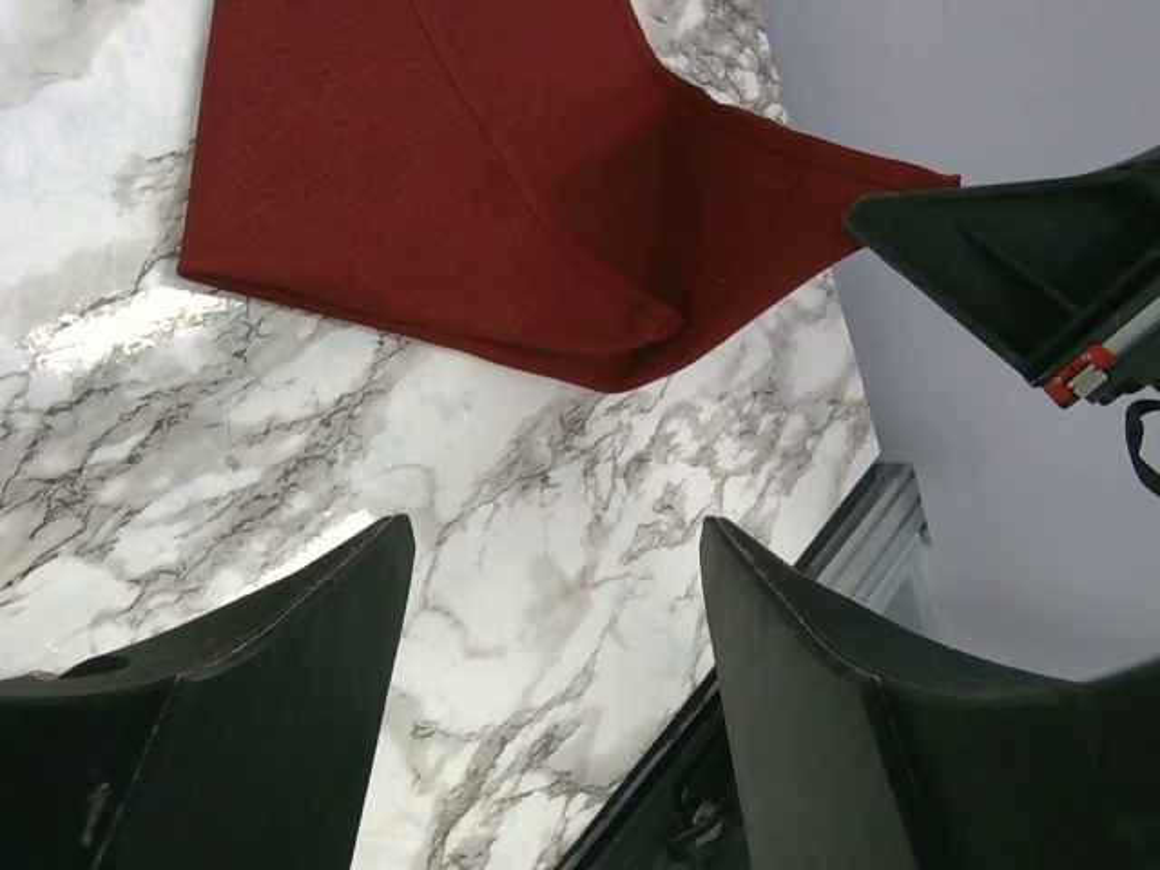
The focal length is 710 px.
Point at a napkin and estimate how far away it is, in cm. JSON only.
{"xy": [455, 182], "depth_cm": 34.0}
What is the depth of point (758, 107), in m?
0.532
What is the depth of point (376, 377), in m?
0.318
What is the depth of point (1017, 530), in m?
0.644
